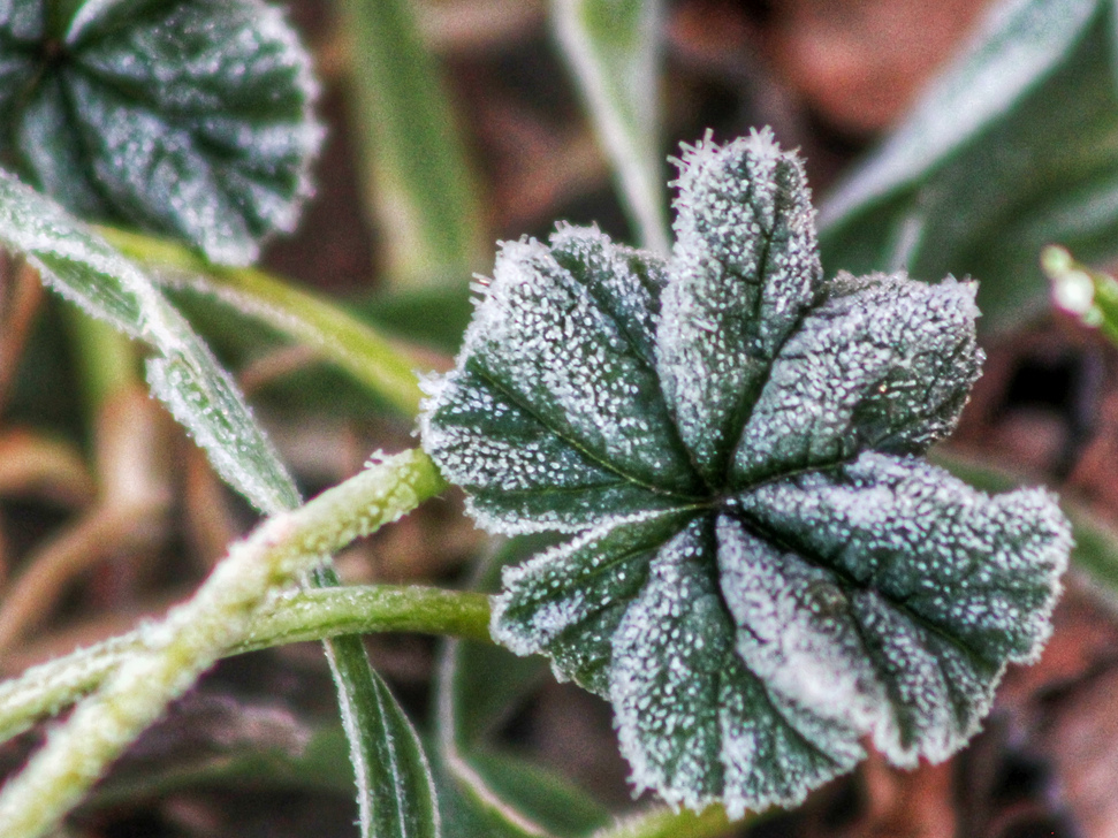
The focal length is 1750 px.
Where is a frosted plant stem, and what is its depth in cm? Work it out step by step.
Location: (283, 313)
Edge pixels: (101, 228), (416, 380)
Apparent size = √((416 − 101)² + (380 − 228)²) = 350 px
Real size ≈ 1.8 cm
Depth = focal length × real size / apparent size = 1750 × 1.8 / 350 = 9.0 cm
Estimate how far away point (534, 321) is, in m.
0.071
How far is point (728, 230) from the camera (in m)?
0.070
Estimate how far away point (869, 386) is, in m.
0.071
